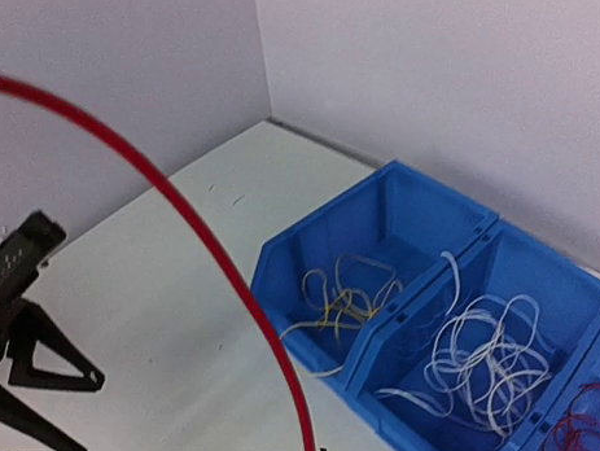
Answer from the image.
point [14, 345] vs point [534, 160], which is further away point [534, 160]
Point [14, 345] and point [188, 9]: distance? 582 mm
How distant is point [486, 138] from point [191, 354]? 476 mm
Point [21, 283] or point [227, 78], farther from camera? point [227, 78]
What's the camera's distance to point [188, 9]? 658 mm
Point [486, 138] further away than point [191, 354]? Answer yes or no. yes
